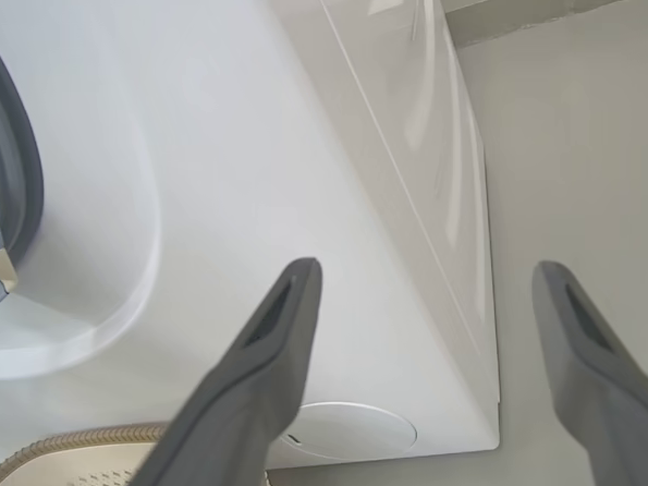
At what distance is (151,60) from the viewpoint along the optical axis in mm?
205

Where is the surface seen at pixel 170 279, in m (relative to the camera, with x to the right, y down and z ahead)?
(-0.080, 0.019, 0.302)

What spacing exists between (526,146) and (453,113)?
0.652ft

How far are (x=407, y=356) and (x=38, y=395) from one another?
279 millimetres

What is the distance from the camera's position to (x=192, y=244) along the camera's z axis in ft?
0.913

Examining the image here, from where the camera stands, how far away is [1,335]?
404 mm

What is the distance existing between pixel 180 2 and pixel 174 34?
0.042ft

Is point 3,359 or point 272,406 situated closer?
point 272,406

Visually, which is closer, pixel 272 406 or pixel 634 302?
pixel 272 406

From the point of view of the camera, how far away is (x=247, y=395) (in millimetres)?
82

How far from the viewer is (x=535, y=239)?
542mm

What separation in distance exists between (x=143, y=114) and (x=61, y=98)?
0.154 ft

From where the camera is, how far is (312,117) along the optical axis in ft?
0.692

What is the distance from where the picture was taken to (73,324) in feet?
1.242

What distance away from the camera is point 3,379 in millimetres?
421

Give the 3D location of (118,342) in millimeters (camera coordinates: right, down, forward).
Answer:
(-124, 60, 359)

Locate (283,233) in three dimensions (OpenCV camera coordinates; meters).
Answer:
(-0.019, -0.004, 0.262)

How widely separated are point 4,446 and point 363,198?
0.452 metres

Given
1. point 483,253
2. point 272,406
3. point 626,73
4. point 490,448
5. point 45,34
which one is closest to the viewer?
point 272,406

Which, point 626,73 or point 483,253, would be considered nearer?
point 483,253

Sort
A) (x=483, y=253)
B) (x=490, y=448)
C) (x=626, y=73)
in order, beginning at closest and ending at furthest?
1. (x=490, y=448)
2. (x=483, y=253)
3. (x=626, y=73)

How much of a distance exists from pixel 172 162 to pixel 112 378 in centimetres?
21.4

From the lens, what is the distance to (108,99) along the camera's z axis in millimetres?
235
